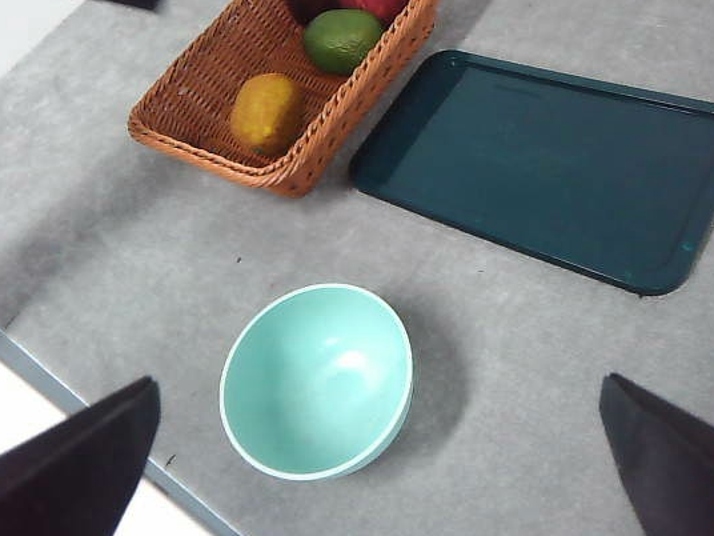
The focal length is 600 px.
Prompt: What depth would a depth sensor at the camera report for the basket at column 197, row 80? (in cm)
Response: That's 56.3 cm.

Prompt: Need depth of the tray at column 550, row 166 from the camera. (in cm)
Response: Its depth is about 44.3 cm.

Prompt: Tell me the distance from the viewpoint to the point at column 195, row 504. (in cm)
Response: Somewhere near 40.6 cm.

